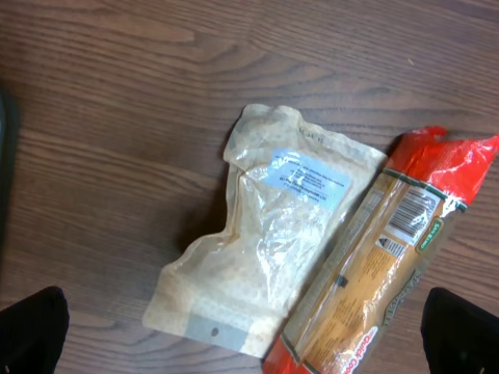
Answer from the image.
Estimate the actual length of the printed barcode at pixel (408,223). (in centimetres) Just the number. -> 4.2
